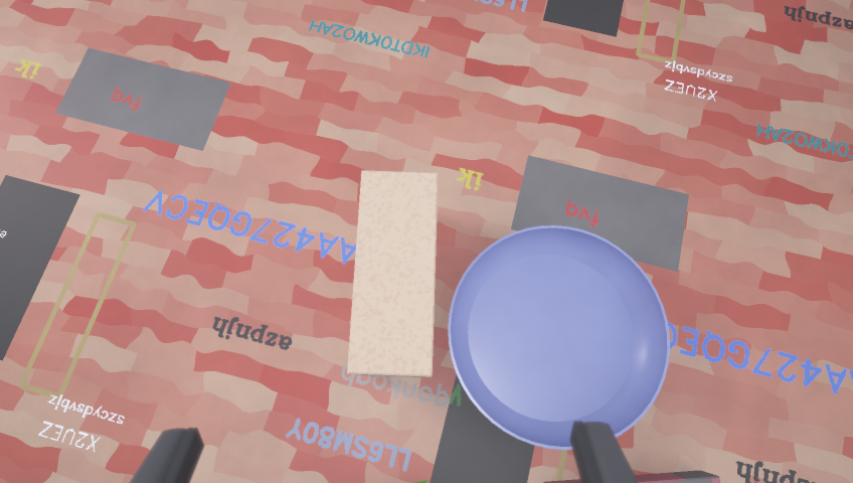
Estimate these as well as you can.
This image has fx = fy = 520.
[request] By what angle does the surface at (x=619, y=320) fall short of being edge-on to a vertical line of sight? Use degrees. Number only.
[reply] 90
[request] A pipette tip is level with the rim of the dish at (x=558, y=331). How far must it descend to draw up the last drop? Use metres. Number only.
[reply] 0.02
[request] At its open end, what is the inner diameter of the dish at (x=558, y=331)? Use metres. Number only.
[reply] 0.13
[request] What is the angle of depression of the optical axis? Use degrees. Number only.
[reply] 75
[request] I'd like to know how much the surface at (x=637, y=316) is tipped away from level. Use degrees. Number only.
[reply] 42
